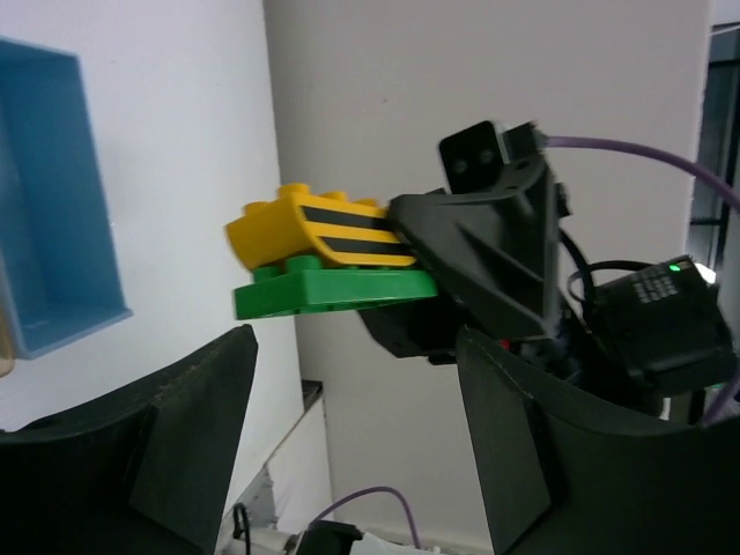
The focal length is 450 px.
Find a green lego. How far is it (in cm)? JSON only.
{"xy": [309, 288], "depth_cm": 11.5}
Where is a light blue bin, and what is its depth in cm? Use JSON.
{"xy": [60, 282], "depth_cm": 31.3}
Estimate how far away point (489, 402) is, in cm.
10.5
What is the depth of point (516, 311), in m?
0.170
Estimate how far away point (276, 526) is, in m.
0.652
